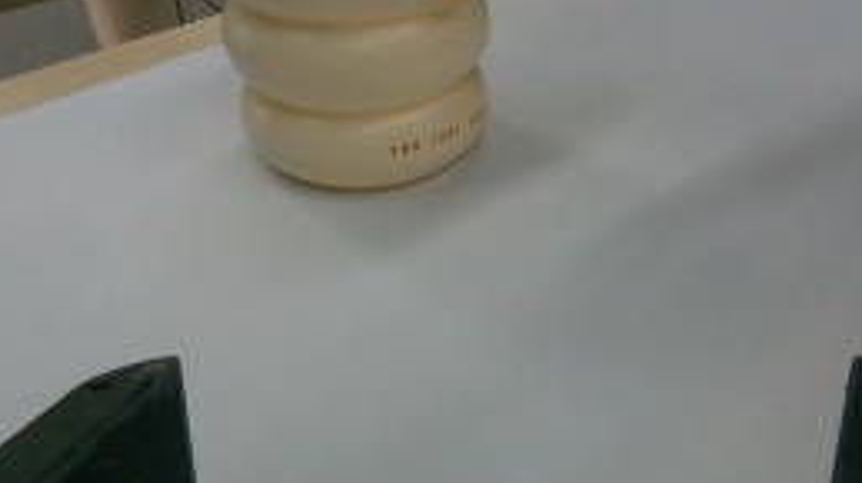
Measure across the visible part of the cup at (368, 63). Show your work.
Physical span: about 9.1 cm
Endpoints: (234, 63), (480, 63)
Span in the image = 480 - 234 = 246 px
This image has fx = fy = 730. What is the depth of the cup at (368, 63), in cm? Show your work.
Distance = focal length * physical span / span in the image = 730 * 9.1 / 246 = 27.0 cm
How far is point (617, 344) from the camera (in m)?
0.23
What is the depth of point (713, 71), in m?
0.37
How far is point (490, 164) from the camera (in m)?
0.30
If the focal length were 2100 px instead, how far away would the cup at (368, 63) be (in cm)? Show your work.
Distance = focal length * physical span / span in the image = 2100 * 9.1 / 246 = 77.7 cm
